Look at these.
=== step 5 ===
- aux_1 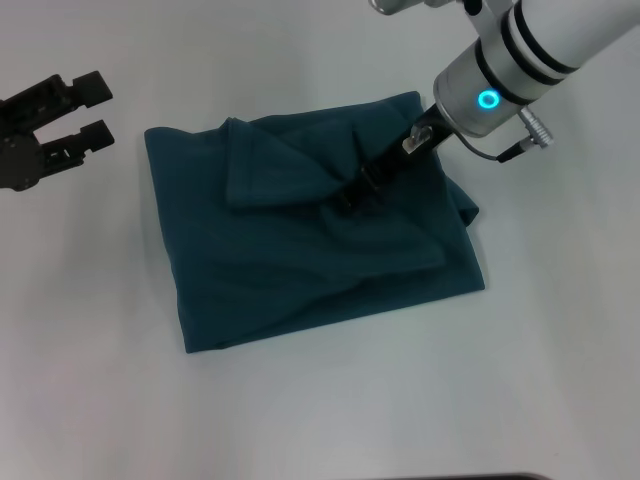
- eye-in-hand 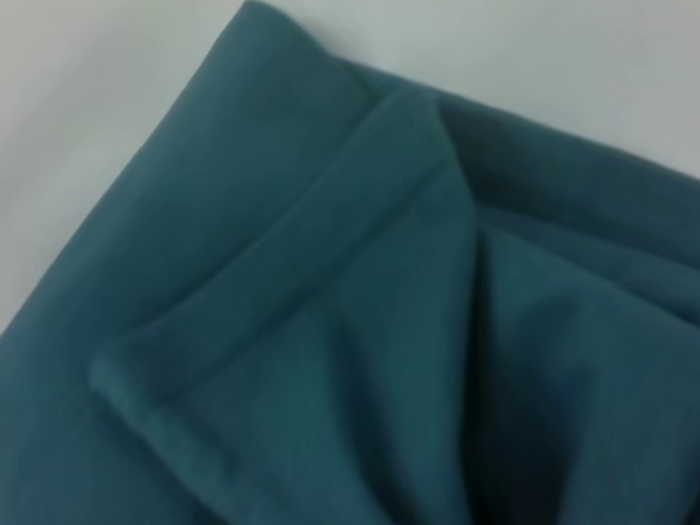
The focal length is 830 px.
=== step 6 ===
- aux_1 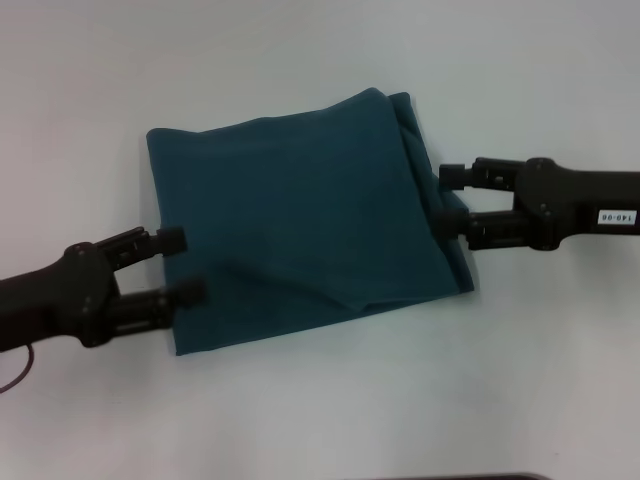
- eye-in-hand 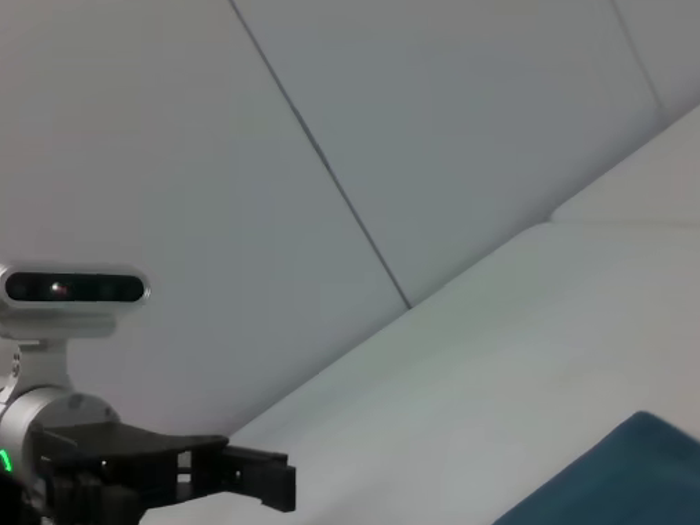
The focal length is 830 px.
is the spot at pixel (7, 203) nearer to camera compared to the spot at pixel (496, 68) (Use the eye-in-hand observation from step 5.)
no

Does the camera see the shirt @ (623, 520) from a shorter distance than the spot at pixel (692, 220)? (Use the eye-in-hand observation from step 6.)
yes

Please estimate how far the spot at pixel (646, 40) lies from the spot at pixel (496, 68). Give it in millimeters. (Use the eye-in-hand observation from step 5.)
46

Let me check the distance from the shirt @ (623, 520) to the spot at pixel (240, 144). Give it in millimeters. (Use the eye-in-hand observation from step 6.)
596

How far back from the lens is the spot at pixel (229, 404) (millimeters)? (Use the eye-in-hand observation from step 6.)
921

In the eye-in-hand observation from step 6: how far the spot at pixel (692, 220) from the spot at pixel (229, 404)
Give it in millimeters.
504

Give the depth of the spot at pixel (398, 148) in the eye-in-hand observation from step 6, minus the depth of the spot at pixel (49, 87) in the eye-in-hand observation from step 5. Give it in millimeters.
613

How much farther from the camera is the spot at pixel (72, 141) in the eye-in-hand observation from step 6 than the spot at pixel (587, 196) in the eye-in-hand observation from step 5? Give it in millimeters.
586

